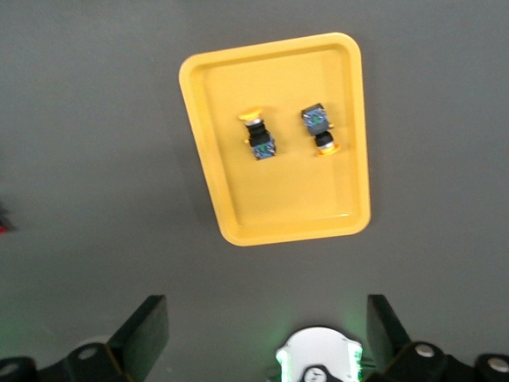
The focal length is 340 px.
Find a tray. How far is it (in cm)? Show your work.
Location: (290, 203)
Edges: (266, 43), (296, 240)
Size in pixels = √((296 − 266)² + (240 − 43)²) = 199 px
True size ≈ 33.4 cm
Depth = focal length × true size ÷ size in pixels = 340 × 33.4 ÷ 199 = 57.1 cm
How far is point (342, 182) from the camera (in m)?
0.59
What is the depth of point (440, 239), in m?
0.64
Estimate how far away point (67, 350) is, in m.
0.81
